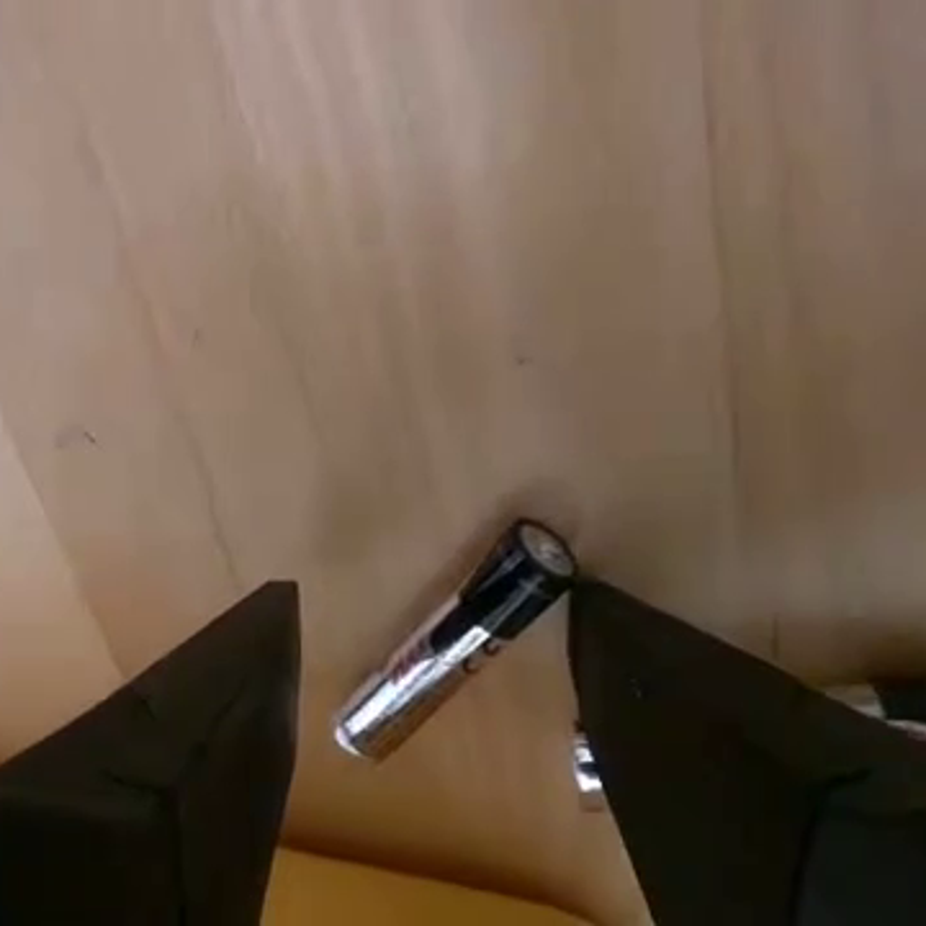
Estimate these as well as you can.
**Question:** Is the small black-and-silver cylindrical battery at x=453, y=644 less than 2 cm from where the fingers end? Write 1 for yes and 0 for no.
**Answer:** 1

